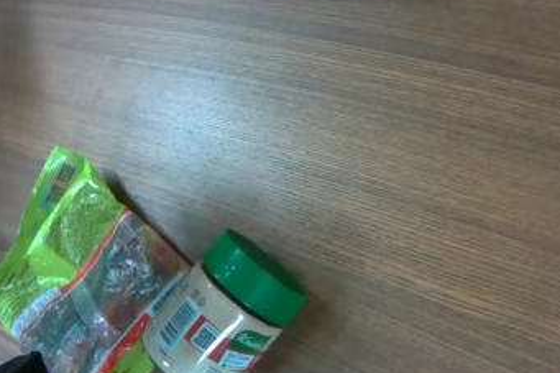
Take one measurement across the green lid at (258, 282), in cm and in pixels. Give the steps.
Real span: about 6.2 cm
Endpoints: (214, 245), (296, 313)
Span in the image = sqrt((296 - 214)^2 + (313 - 245)^2) = 107 px
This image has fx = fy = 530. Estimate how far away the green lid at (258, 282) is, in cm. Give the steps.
Depth = focal length * real span / span in the image = 530 * 6.2 / 107 = 30.7 cm
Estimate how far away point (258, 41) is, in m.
0.42
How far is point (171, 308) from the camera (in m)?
0.31
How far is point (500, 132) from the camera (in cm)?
34.0
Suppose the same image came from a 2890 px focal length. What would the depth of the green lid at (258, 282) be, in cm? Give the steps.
Depth = focal length * real span / span in the image = 2890 * 6.2 / 107 = 167.5 cm
